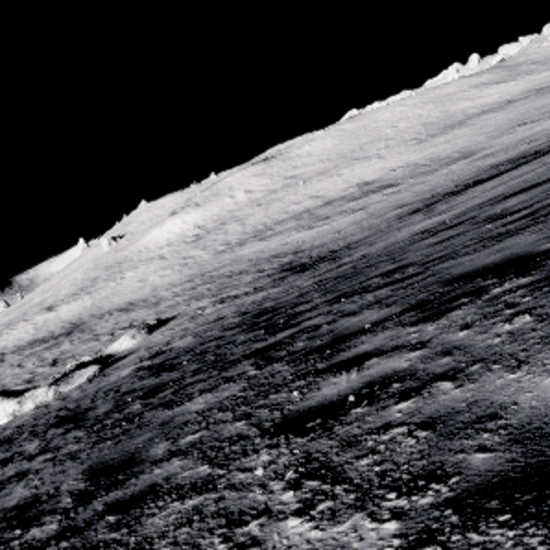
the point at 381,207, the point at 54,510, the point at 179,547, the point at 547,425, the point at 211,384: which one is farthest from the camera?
the point at 381,207

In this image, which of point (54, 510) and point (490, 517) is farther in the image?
point (54, 510)

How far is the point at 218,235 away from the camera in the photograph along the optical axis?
61.9 m

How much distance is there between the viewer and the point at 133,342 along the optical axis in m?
27.5

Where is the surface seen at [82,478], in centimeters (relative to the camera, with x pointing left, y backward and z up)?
(178, -575, -183)

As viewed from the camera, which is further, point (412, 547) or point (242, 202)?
point (242, 202)

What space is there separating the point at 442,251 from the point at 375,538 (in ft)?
23.9

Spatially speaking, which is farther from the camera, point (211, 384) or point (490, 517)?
point (211, 384)

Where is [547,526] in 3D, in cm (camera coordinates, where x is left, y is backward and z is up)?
(-84, -194, -76)

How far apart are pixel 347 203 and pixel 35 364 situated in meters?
25.3

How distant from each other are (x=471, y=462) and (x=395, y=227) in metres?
21.3

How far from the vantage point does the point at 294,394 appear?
193 inches

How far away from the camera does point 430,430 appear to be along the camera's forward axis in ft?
9.83

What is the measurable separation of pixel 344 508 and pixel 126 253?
79.0 metres

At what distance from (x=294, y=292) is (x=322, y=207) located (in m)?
35.6

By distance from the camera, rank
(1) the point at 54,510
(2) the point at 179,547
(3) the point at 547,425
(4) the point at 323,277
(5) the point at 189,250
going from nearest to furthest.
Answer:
(3) the point at 547,425
(2) the point at 179,547
(1) the point at 54,510
(4) the point at 323,277
(5) the point at 189,250

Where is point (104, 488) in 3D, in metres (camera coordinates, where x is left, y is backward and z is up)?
(1.37, -5.01, -1.67)

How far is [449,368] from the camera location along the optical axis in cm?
373

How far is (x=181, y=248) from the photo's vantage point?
213 feet

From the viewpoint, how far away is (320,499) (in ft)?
9.43

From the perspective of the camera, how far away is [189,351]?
13772mm

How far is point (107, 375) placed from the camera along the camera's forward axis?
63.8 feet

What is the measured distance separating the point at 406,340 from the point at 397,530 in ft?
8.75
